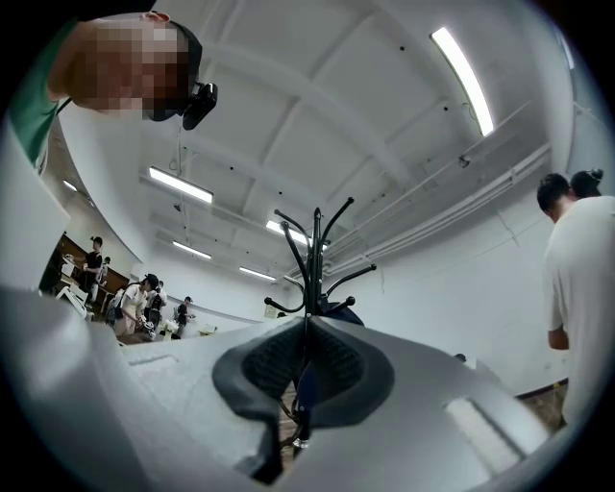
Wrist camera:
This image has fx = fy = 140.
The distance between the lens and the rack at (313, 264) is 0.44m.
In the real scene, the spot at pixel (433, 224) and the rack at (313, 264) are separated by 2.55m, point to point.
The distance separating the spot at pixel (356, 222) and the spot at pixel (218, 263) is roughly 4.82m.
